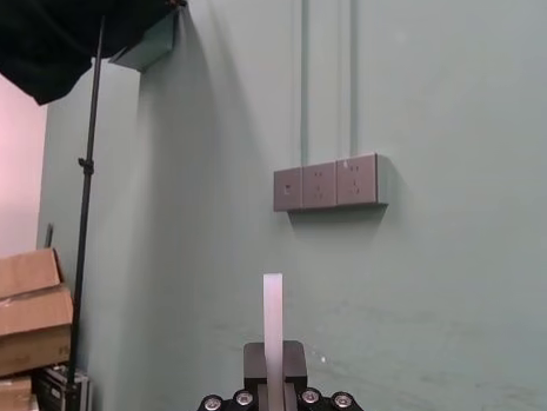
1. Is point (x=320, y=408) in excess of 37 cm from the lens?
No.
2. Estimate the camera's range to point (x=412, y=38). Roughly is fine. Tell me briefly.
Close to 81 cm.
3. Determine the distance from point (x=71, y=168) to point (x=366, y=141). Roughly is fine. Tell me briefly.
Close to 172 cm.
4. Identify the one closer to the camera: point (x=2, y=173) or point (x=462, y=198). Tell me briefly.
Closer: point (x=462, y=198)
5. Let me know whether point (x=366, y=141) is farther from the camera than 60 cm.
Yes.
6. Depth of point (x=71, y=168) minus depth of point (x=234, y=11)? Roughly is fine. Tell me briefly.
Roughly 94 cm.
